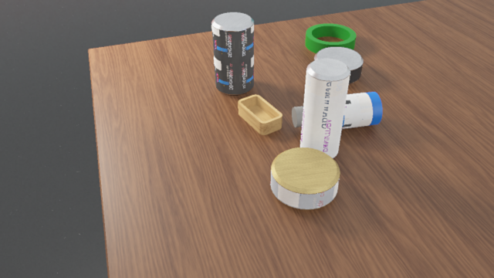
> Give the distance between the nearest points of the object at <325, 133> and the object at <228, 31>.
About 15.5 centimetres.
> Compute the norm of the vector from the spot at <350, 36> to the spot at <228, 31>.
About 30.4 centimetres.
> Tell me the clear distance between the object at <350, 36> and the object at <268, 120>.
About 21.6 centimetres.
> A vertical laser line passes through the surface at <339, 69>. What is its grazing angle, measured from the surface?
About 90°.
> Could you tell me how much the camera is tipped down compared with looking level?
About 38°.
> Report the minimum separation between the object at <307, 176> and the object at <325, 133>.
About 0.9 centimetres.
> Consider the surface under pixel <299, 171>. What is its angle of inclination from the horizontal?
About 0°.
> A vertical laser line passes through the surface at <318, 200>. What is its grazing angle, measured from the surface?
About 0°.
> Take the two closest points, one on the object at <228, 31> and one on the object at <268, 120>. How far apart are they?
About 3.6 centimetres.
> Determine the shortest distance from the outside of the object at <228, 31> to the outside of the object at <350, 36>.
About 16.3 centimetres.
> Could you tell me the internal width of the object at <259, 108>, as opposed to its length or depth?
About 3.1 centimetres.
